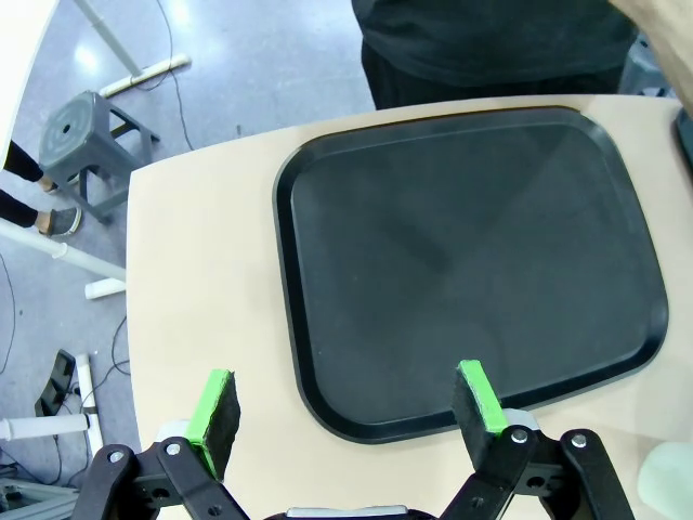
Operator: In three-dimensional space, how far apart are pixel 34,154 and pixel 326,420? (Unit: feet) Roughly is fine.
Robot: Just about 7 feet.
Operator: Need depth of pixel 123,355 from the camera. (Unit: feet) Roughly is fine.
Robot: 4 feet from the camera.
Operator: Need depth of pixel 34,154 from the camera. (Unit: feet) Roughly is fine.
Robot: Approximately 5 feet.
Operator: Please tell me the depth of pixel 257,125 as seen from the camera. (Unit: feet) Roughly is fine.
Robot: About 5 feet.
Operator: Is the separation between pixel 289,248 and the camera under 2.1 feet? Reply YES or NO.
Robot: YES.
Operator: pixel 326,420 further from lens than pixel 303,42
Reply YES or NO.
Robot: NO.
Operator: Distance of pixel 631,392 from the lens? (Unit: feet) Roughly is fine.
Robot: It's roughly 1 foot from the lens.
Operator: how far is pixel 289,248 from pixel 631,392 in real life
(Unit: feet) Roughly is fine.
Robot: Roughly 1 foot.
